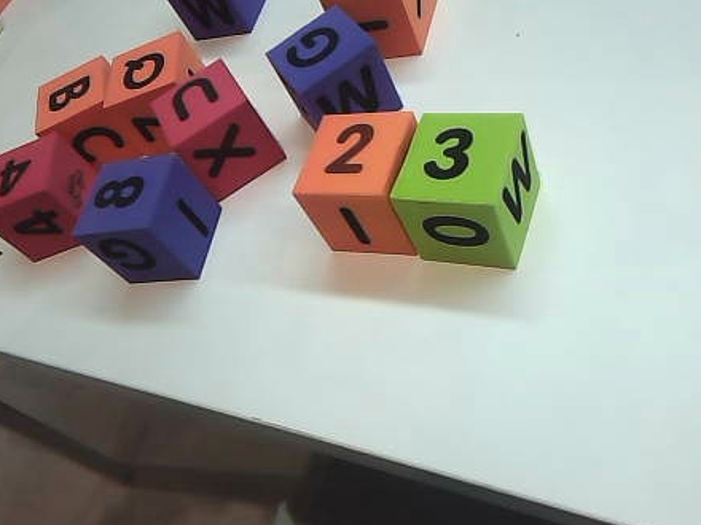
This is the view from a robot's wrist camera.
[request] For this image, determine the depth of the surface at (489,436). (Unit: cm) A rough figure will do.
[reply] Maybe 30 cm.
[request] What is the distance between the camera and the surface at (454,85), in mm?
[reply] 420 mm.
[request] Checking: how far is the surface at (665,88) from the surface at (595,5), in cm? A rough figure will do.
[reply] ~8 cm
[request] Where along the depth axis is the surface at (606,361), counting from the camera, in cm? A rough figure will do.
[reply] About 29 cm from the camera.
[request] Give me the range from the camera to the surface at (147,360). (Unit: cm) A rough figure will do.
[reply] Maybe 39 cm.
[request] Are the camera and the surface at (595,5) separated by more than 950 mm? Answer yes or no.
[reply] no
